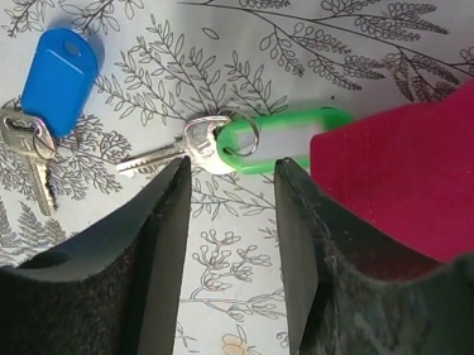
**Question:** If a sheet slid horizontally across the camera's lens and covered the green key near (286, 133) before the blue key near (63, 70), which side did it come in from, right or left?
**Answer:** Right

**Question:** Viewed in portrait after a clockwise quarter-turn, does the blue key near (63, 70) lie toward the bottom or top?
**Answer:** Top

